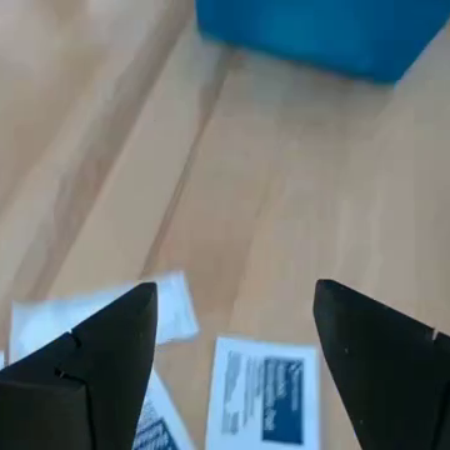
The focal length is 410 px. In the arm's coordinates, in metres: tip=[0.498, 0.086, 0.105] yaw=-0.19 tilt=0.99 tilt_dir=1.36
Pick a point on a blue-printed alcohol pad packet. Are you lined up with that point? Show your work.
Blue-printed alcohol pad packet: pixel (264, 380)
Spot straight below the gripper: (209, 389)
Gap right in the image ≈ 0.027 m
Gap up in the image ≈ 0.005 m
Image right, in the arm's axes = (cos(yaw), sin(yaw)) = (cos(-0.19), sin(-0.19)) = (0.982, -0.189)
Image up, in the arm's axes = (-sin(yaw), cos(yaw)) = (0.189, 0.982)
Move = gap right × image right + gap up × image up = 0.027 × (0.982, -0.189) + 0.005 × (0.189, 0.982) = (0.027, 0.000) m
Target = tip + move = (0.498, 0.086) + (0.027, 0.000) = (0.525, 0.086) m
Distance to move = √(0.027² + 0.000²) = 0.027 m
Lined up (within 0.02 m)? 0.027 ≥ 0.02, so no
